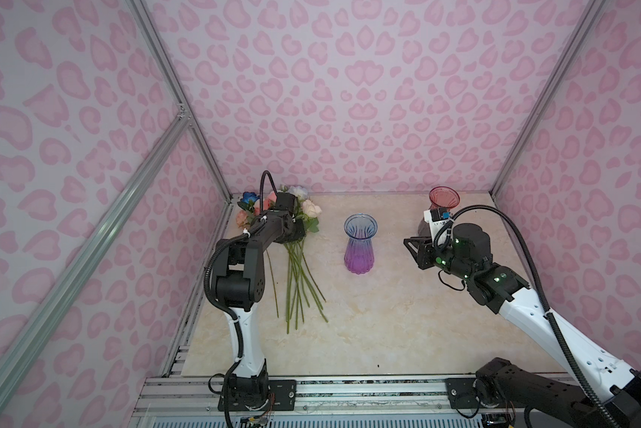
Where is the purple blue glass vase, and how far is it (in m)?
(360, 228), 0.895 m
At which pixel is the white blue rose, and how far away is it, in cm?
(304, 190), 114.4 cm
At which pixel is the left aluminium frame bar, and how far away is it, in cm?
(104, 218), 64.2 cm
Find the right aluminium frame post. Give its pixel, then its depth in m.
(547, 105), 0.924 m
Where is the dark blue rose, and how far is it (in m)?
(248, 197), 1.089 m
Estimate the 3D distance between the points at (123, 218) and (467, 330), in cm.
98.1
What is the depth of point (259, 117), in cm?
99.6
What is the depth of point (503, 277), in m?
0.540
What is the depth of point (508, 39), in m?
0.820
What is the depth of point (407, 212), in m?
1.174
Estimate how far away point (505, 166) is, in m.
1.149
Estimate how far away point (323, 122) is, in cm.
101.2
